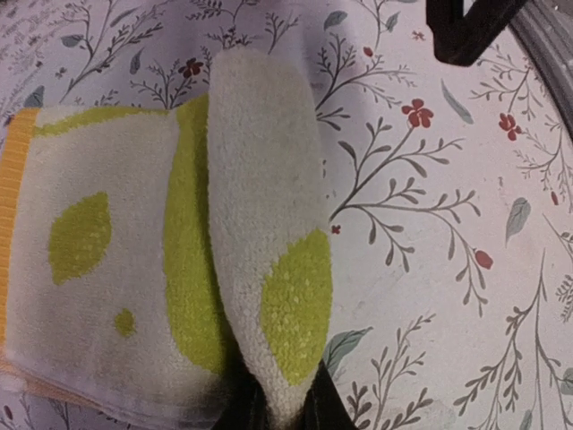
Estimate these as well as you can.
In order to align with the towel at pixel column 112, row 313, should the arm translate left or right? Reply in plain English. To line up with the towel at pixel column 112, row 313, the gripper must shift left.
